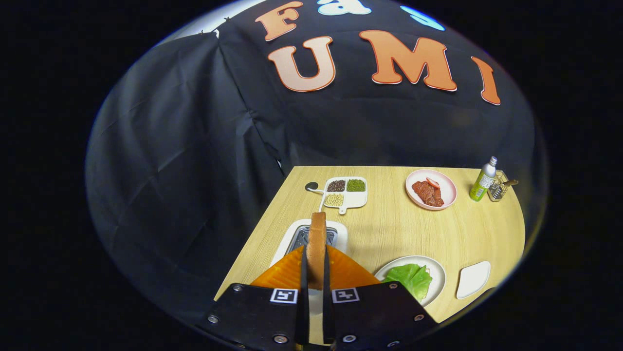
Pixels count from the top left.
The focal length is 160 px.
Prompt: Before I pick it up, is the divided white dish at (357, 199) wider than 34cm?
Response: no

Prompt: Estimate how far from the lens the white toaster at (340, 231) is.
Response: About 26.3cm.

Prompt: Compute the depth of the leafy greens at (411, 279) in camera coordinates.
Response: It's roughly 25.0cm from the lens.

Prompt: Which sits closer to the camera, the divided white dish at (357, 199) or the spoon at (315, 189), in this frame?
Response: the divided white dish

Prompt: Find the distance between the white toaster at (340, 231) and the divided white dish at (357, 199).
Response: I'd say 26.5cm.

